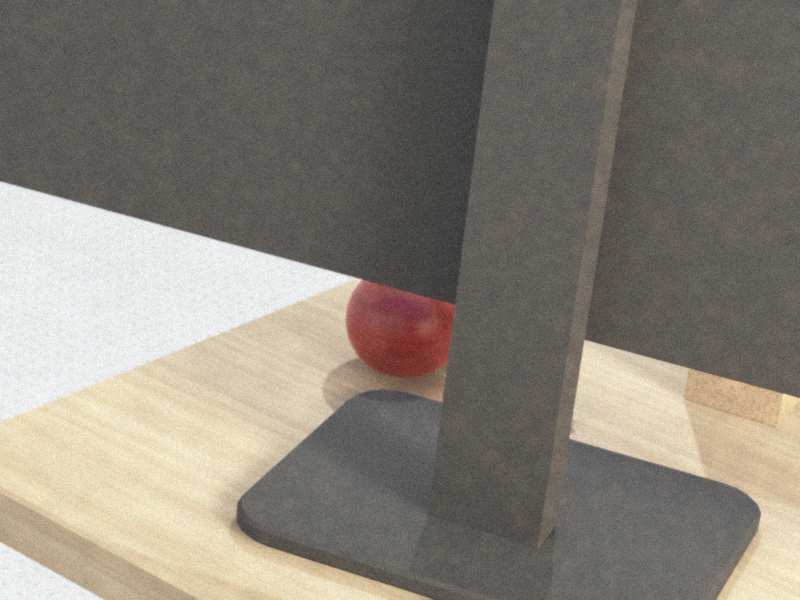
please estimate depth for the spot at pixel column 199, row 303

2.73 meters

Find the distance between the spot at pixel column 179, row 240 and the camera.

2.90 meters

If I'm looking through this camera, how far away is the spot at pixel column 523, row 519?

1.03 meters

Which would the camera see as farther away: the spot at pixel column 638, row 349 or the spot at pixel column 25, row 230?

the spot at pixel column 25, row 230

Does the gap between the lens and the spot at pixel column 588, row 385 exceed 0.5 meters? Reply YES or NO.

YES

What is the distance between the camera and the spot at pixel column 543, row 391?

1.00 meters

